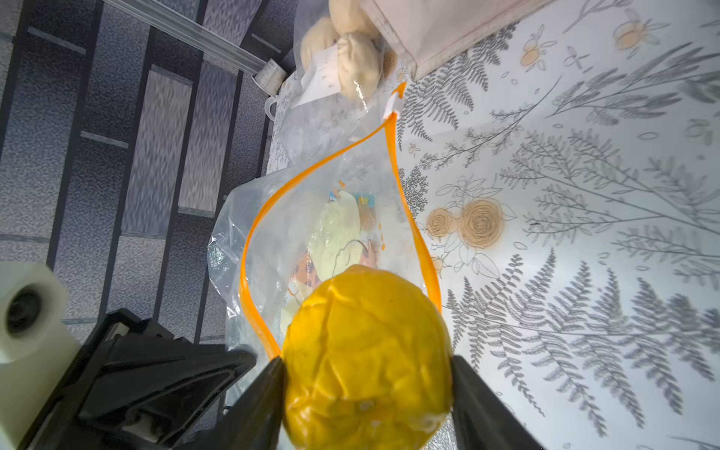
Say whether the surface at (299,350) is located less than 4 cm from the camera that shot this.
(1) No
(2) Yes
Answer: (1)
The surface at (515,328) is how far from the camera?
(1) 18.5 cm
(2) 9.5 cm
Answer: (1)
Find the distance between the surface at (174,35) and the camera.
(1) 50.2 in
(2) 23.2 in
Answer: (2)
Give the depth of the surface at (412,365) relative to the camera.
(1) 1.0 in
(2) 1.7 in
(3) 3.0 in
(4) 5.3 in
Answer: (3)
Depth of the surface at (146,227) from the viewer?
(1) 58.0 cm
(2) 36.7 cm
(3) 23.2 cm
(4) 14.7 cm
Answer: (1)
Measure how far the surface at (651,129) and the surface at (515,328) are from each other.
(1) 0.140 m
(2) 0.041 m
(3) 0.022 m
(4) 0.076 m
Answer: (1)
